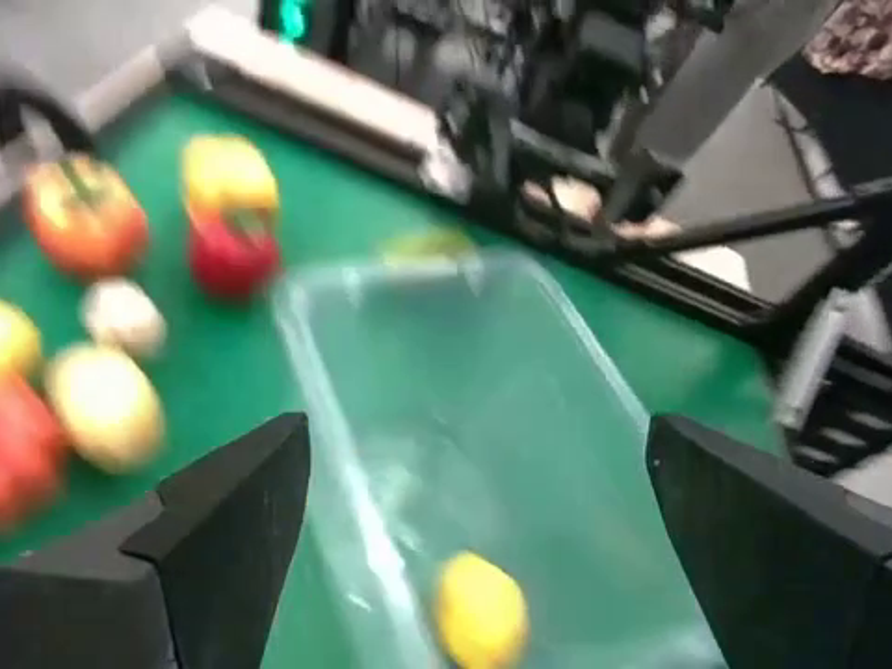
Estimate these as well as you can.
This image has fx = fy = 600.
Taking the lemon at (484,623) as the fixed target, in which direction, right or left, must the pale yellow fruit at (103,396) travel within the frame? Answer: right
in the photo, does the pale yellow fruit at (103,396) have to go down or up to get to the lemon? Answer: down
